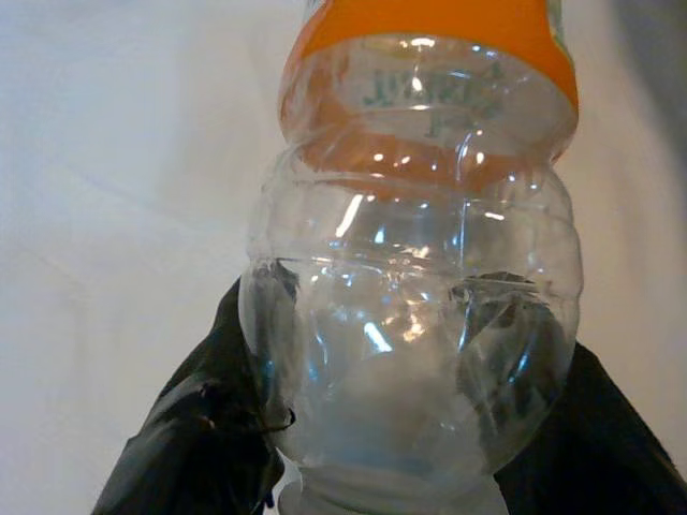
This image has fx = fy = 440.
From where the picture was taken, pixel x=20, y=165 is about 18 cm away.
The segment joining pixel x=156, y=188 and pixel x=118, y=357 has a length of 6 cm.
The distance separating pixel x=254, y=53 and pixel x=235, y=23 is roughly 2 cm.
Relative to the camera, pixel x=156, y=188 sits at a depth of 17 cm.
Along the camera's viewing axis, pixel x=81, y=161 is 17 cm out.
The actual distance between pixel x=20, y=165 and pixel x=81, y=161 is close to 3 cm.
The range from the camera to pixel x=118, y=357 is 14 cm.
Seen from the camera, pixel x=254, y=53 lies at a depth of 18 cm.
